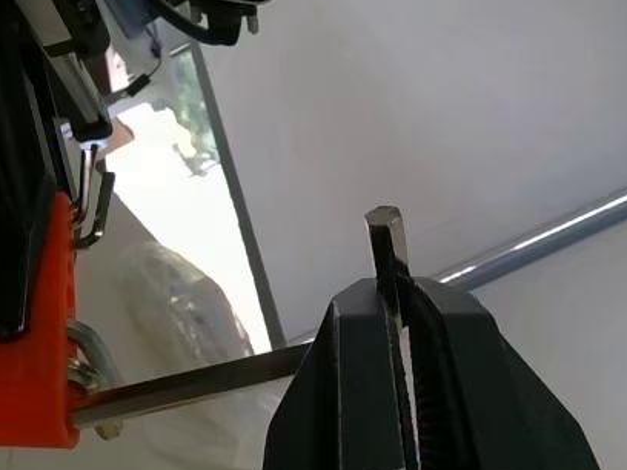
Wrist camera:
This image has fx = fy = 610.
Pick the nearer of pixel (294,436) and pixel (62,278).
pixel (294,436)
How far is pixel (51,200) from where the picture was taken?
0.115 m
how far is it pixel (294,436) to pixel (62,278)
0.066 m
